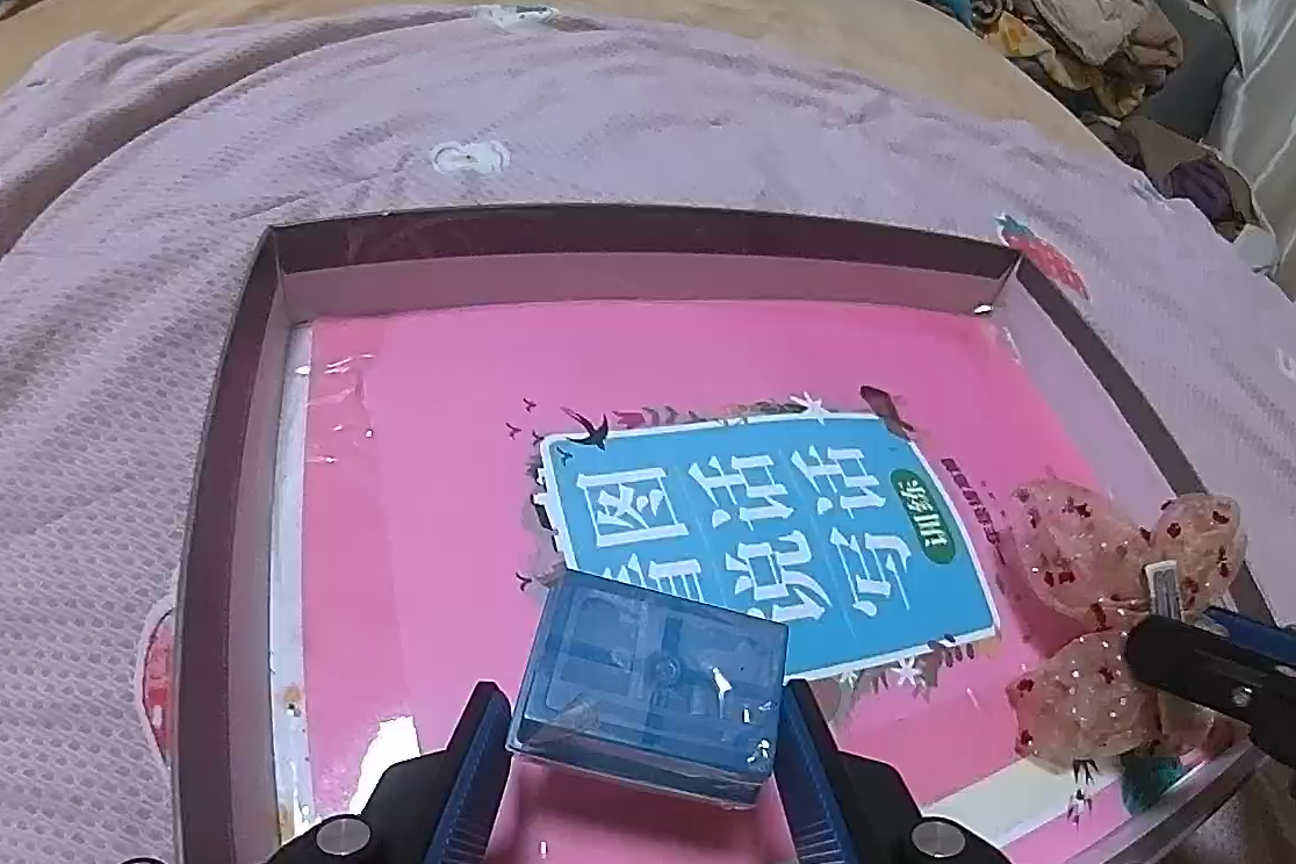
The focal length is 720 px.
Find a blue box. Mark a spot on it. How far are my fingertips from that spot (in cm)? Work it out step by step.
Where the fingertips would meet: pixel (634, 717), depth: about 13.1 cm
Blue box: pixel (647, 689), depth: about 10.9 cm
Ahead = object depth - fingertip depth = 10.9 - 13.1 = -2.2 cm
Right of the fingertips: about 0.2 cm
Down from the fingertips: about -1.0 cm
Straight-line distance = sqrt(ahead^2 + right^2 + down^2) = sqrt((-2.2)^2 + 0.2^2 + (-1.0)^2) = 2.4 cm
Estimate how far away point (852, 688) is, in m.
0.173
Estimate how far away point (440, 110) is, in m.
0.290
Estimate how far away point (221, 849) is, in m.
0.104
